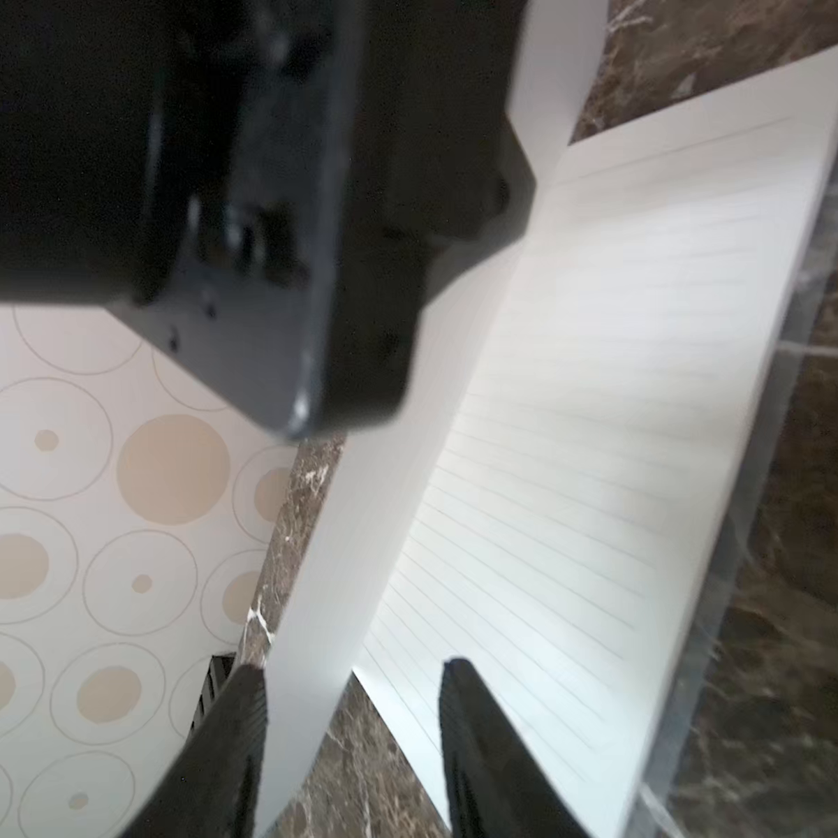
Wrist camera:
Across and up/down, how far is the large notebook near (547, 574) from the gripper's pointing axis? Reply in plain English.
Go 69 millimetres to the right and 34 millimetres down.
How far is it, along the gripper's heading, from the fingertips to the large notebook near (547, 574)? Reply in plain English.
64 millimetres.
